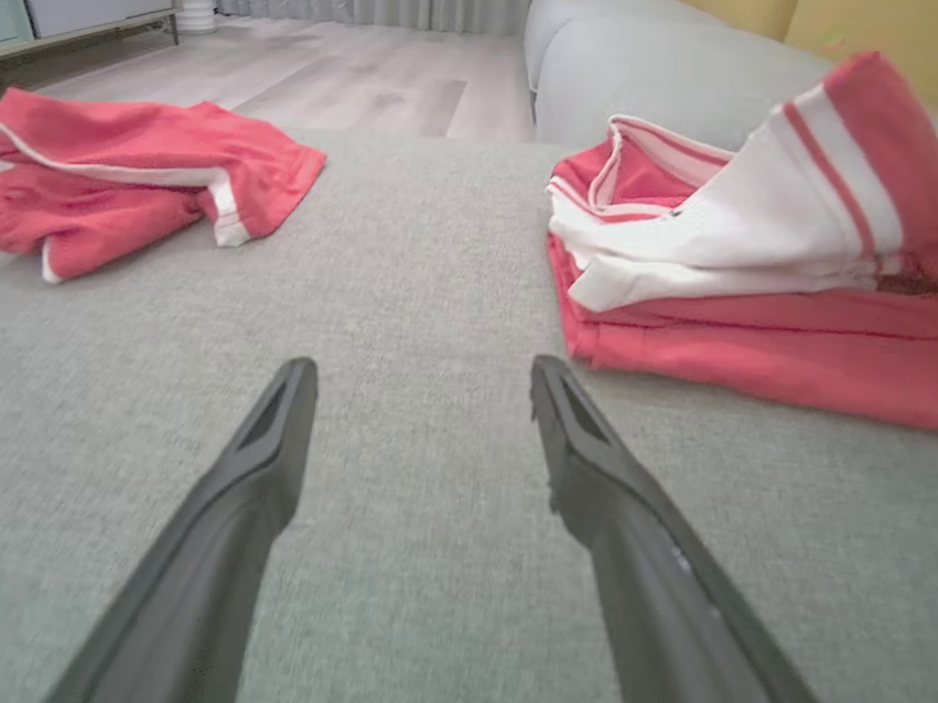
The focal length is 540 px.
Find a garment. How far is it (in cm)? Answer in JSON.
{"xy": [859, 271], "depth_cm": 20.3}
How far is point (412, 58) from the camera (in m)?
2.59
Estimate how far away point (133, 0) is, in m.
2.25
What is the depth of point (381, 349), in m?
0.22
